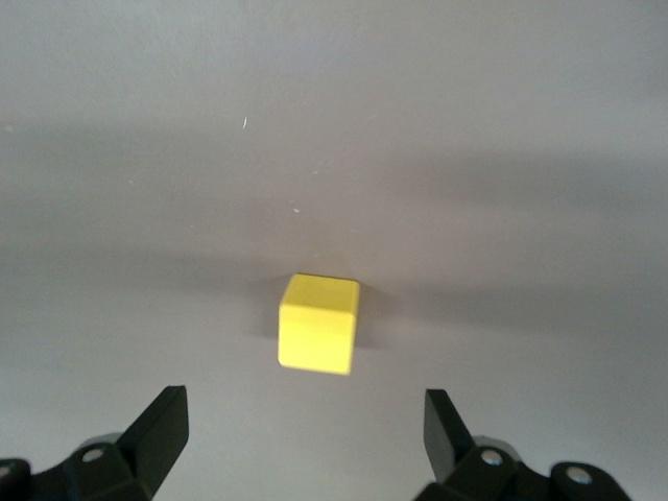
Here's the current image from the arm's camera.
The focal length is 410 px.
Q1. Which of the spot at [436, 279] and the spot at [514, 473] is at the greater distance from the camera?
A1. The spot at [436, 279]

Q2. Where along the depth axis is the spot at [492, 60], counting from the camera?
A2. 236 mm

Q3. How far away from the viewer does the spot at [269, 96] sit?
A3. 256 mm

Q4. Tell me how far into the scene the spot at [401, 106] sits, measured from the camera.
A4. 251 mm

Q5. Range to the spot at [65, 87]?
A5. 266 mm

